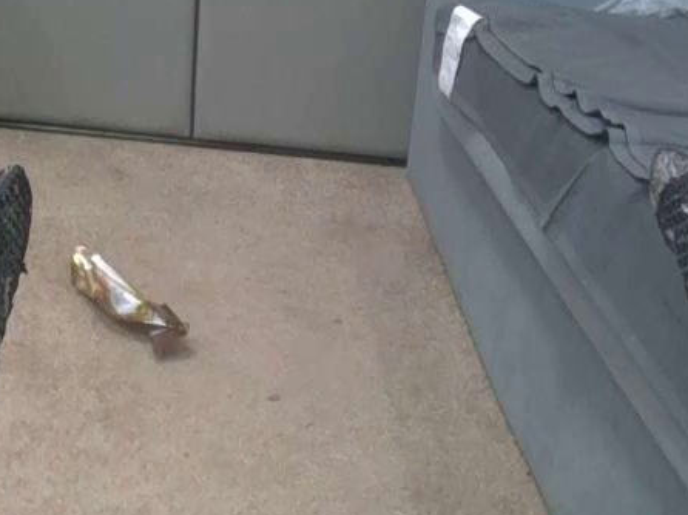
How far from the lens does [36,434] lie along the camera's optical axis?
745 mm

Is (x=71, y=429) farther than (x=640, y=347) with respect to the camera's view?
Yes

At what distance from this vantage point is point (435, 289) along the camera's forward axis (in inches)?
43.32

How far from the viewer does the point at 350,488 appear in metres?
0.77

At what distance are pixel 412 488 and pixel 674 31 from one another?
513 mm

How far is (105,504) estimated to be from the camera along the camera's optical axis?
2.284ft

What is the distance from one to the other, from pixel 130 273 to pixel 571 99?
1.975ft

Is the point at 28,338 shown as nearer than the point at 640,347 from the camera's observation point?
No

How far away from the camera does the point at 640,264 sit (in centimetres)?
51.9

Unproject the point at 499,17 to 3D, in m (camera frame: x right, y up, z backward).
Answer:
(0.176, 0.207, -0.866)

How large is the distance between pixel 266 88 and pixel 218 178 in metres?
0.15

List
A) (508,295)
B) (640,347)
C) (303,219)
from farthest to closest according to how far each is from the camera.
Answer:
(303,219) → (508,295) → (640,347)

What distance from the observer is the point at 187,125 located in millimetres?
1333

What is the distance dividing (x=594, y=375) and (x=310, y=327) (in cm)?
45.5

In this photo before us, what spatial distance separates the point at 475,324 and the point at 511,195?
17.1 cm

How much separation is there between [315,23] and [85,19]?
39.1 cm

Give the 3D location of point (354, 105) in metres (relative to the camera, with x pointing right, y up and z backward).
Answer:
(0.016, 0.205, -1.340)

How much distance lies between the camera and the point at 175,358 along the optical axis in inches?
34.57

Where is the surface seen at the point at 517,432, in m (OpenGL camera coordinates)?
(0.163, -0.123, -0.745)

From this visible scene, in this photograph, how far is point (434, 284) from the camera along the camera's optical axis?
1108 millimetres

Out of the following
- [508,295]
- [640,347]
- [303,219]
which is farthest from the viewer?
[303,219]

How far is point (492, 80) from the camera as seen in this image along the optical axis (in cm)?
76.8
